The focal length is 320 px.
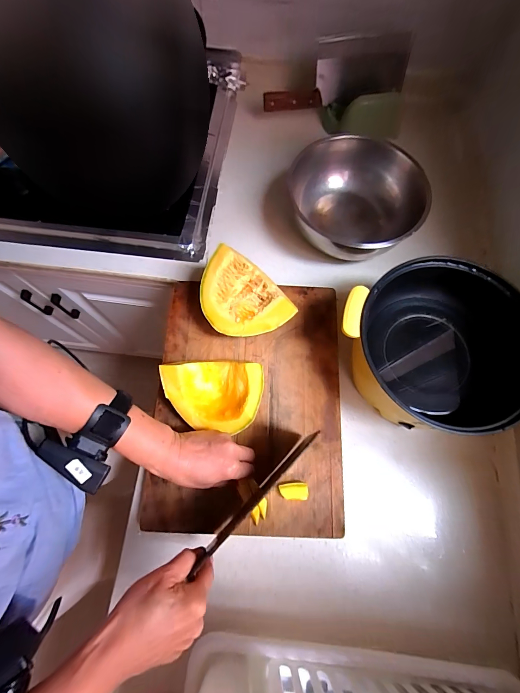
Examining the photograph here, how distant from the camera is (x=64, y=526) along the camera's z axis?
1.137 feet

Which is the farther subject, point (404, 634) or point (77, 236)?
point (77, 236)

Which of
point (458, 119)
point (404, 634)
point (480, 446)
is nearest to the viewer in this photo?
point (404, 634)

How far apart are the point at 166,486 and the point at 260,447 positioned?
0.452 ft

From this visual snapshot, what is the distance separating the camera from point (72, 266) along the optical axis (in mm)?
565

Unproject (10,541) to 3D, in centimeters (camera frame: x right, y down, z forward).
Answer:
(-18.7, 14.6, 23.6)

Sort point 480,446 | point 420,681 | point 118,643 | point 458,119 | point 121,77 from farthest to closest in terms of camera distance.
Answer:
1. point 458,119
2. point 121,77
3. point 480,446
4. point 420,681
5. point 118,643

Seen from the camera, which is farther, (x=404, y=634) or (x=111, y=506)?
(x=111, y=506)

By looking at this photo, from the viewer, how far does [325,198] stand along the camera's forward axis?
60.9 centimetres

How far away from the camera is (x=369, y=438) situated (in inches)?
19.05

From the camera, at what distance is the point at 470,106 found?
2.253 ft

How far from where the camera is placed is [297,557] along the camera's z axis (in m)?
0.427

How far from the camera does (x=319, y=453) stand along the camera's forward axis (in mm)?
452

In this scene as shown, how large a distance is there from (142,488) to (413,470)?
1.293 ft

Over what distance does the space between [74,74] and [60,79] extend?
0.035m

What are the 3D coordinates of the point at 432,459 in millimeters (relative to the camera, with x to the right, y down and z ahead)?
(261, 171, 476)

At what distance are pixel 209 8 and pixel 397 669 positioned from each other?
108.6 cm

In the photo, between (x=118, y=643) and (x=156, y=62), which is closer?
(x=118, y=643)

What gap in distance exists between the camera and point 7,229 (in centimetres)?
57.5

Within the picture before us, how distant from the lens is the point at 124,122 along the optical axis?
2.287 feet

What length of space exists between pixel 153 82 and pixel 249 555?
2.846 ft

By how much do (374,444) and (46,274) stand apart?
0.671 meters

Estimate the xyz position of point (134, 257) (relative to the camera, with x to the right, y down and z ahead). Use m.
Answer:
(-0.227, -0.161, 0.568)
